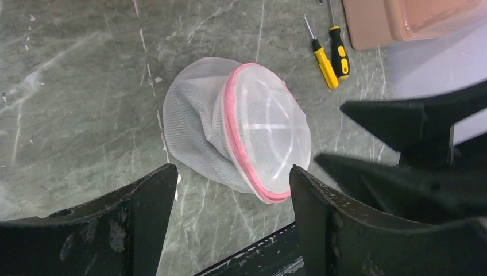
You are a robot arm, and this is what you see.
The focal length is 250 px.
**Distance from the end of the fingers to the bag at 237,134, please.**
about 70 millimeters

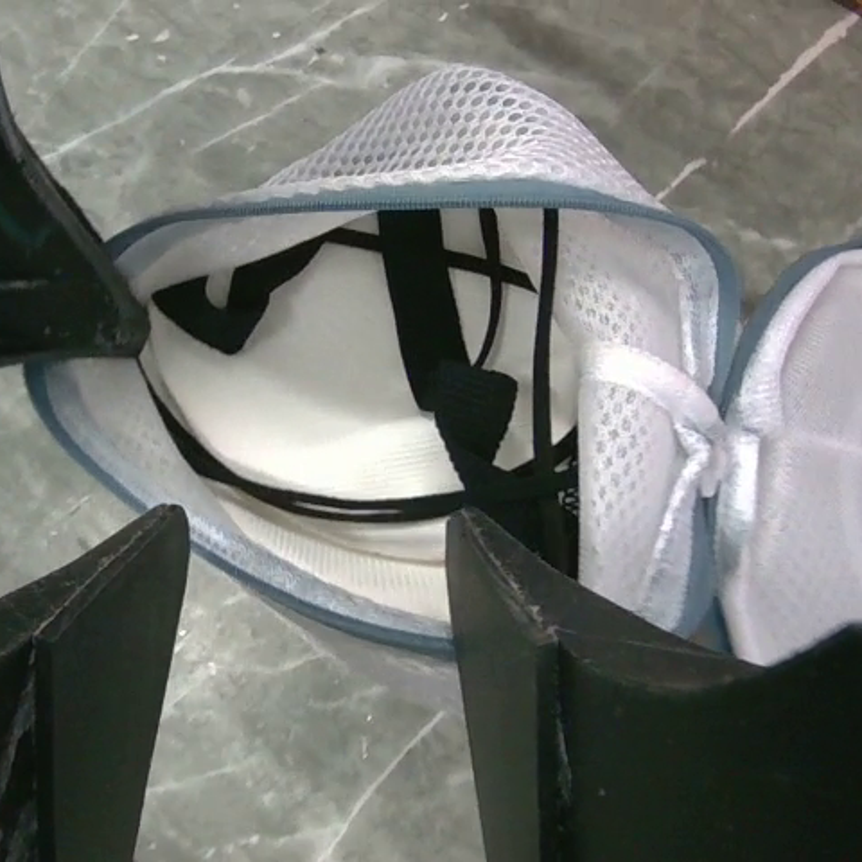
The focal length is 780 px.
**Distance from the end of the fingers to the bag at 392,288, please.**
about 109 millimeters

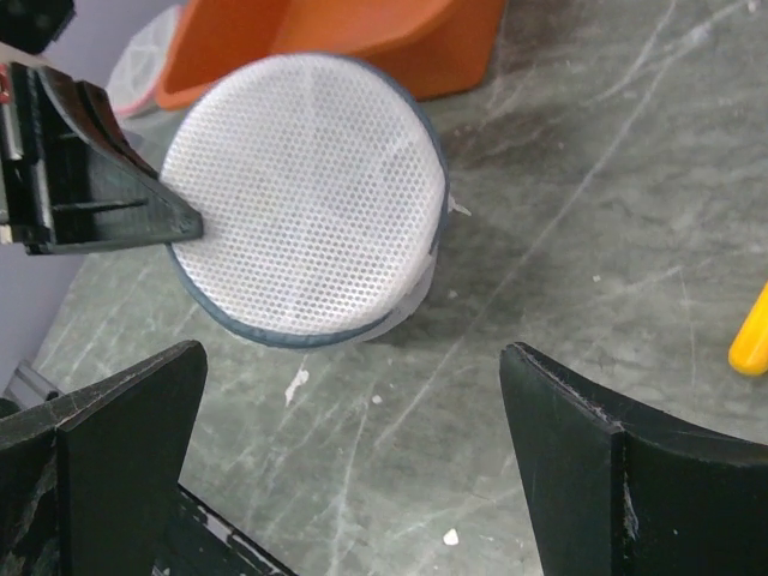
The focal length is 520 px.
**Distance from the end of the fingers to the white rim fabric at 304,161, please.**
about 158 millimeters

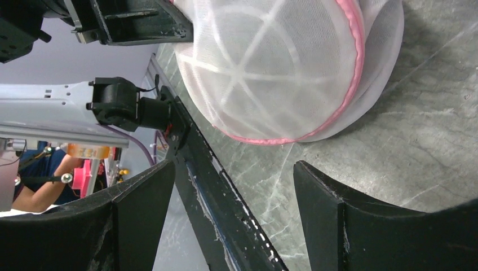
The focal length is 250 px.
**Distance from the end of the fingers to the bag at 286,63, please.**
about 76 millimeters

